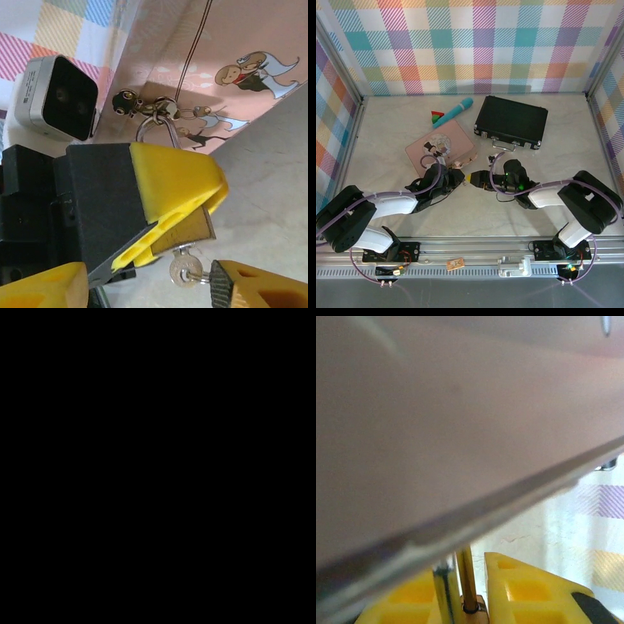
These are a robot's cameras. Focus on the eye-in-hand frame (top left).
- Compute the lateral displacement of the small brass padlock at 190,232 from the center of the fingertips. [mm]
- 18 millimetres right
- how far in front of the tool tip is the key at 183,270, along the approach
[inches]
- 0.9 inches
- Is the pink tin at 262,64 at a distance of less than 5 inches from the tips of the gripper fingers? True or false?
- true
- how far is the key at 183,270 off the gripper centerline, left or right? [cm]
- 1.5 centimetres right
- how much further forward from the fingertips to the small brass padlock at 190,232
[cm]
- 2.9 centimetres
